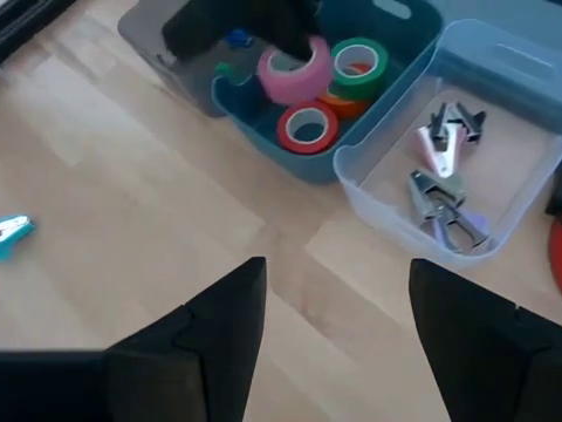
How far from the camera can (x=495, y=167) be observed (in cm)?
34.7

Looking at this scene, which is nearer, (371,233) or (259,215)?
(371,233)

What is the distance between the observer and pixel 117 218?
0.420m

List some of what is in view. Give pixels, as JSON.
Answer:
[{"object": "clear plastic bin", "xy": [542, 82]}]

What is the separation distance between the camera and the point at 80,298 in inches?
15.43

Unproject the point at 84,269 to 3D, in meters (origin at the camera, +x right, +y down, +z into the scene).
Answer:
(-0.201, 0.060, 0.404)

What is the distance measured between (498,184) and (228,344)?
0.346m

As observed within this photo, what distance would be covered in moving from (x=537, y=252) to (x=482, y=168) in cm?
9.0

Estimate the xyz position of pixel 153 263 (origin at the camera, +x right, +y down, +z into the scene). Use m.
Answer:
(-0.126, 0.052, 0.390)

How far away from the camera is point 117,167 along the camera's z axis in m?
0.449

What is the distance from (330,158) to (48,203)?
1.104 feet

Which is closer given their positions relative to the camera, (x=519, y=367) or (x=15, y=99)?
(x=519, y=367)

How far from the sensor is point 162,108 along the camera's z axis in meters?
0.471

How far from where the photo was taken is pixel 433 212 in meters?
0.326

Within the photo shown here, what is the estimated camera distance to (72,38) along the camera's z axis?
1.841 feet

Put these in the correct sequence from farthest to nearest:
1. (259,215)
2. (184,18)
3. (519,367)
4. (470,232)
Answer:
1. (259,215)
2. (470,232)
3. (184,18)
4. (519,367)

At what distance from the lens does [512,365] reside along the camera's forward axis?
6.0 centimetres

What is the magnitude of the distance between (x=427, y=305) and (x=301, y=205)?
29.0 centimetres
